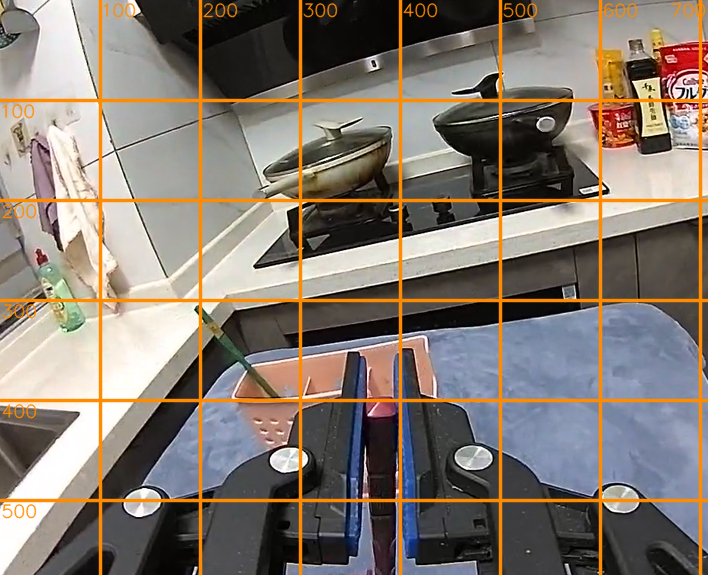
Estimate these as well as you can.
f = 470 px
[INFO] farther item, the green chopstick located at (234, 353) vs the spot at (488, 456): The green chopstick located at (234, 353).
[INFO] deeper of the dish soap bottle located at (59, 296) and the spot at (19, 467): The dish soap bottle located at (59, 296).
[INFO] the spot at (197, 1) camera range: 90.8 centimetres.
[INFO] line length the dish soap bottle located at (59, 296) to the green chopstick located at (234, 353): 85.4 centimetres.
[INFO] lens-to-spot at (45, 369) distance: 89.4 centimetres.
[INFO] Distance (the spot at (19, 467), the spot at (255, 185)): 105.5 centimetres.
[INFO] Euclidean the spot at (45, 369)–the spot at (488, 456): 110.2 centimetres.
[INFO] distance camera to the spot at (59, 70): 80.9 centimetres.
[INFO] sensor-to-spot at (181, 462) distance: 59.1 centimetres.
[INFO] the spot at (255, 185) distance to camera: 143.7 centimetres.
